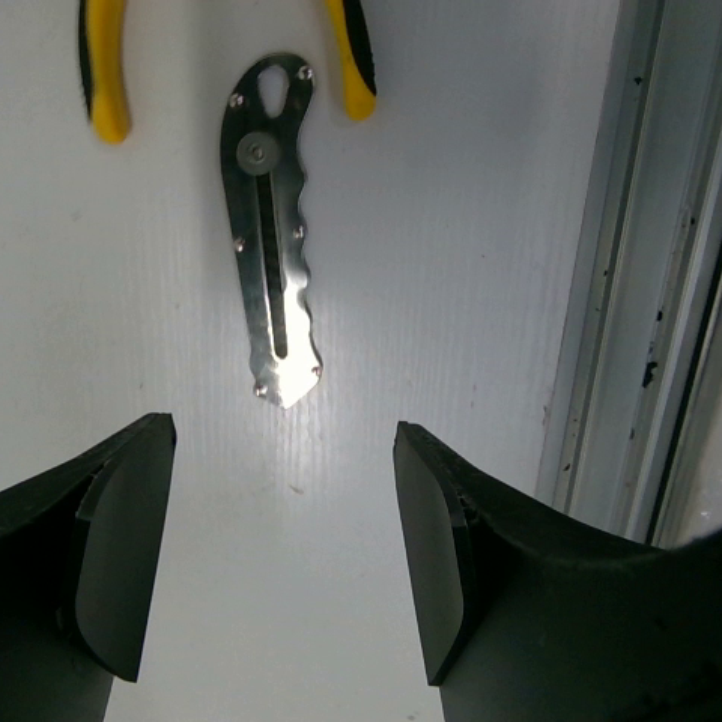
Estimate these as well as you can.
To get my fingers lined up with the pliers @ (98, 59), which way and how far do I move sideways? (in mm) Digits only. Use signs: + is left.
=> 63
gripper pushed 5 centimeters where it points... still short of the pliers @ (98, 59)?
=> Yep
